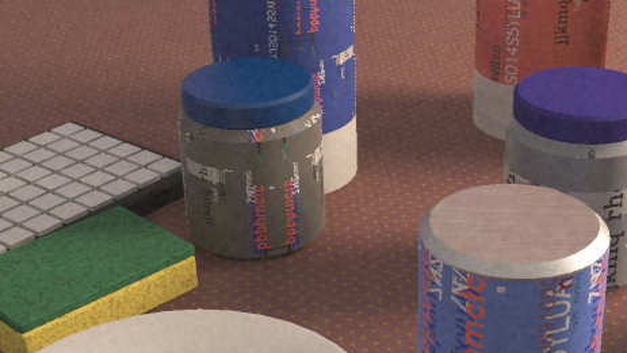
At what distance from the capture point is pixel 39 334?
56.8 cm

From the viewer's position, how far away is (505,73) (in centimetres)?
77.4

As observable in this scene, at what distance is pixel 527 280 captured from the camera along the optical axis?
16.86 inches

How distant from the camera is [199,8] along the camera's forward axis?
1.077 meters

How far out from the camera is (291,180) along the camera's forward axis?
637mm

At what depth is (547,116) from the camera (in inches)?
22.67

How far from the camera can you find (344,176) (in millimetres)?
739

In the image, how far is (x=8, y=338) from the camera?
0.572 meters
